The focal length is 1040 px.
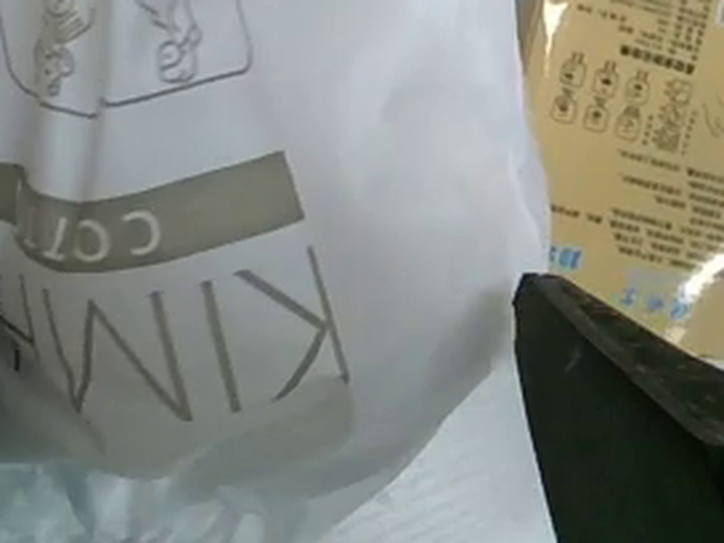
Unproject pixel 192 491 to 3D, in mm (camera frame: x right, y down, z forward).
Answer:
(-29, 37, 177)

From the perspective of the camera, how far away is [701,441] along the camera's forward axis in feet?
0.293

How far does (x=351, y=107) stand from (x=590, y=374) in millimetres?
44

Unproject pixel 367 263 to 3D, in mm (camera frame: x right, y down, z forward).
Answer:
(0, -1, 135)

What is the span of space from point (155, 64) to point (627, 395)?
0.205 feet

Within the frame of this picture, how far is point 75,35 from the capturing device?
0.116 metres

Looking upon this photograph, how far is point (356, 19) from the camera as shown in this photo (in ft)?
0.430

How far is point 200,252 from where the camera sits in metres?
0.124

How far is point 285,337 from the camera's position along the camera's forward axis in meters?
0.131

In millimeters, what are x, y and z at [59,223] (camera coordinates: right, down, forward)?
(-36, -6, 121)

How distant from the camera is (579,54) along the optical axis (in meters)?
0.220

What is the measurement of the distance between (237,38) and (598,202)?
124 mm

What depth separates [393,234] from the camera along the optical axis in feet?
0.452

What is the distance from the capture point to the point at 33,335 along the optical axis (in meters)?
0.130

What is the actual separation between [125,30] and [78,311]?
35 mm

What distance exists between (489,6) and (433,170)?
2.6 centimetres

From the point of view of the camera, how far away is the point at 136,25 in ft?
0.377
